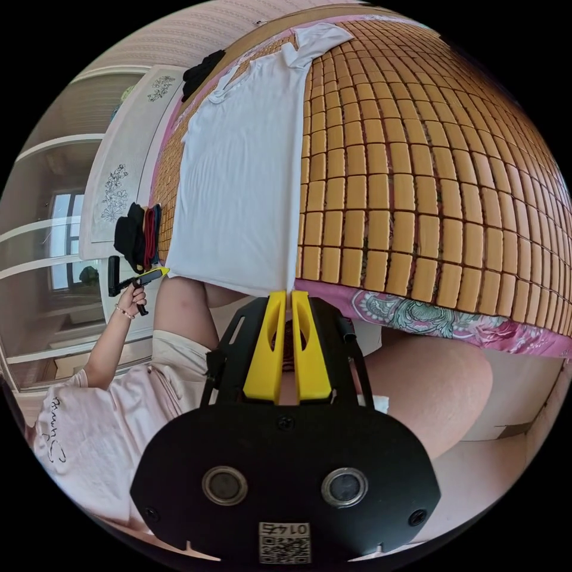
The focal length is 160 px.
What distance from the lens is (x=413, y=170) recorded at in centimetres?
11.1

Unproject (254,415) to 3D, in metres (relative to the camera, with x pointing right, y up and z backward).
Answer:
(-0.011, -0.041, -0.045)

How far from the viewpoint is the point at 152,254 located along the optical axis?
619 millimetres

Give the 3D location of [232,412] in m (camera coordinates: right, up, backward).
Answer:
(-0.018, -0.041, -0.046)

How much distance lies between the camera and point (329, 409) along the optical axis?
46 millimetres

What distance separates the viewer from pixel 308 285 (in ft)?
0.717

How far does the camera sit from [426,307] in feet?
0.448

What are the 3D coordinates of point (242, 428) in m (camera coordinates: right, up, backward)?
(-0.014, -0.044, -0.041)

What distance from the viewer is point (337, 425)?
4.1cm

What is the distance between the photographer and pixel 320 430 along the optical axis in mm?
41

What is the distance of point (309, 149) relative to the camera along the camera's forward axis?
17.8 centimetres

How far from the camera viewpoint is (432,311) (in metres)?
0.134
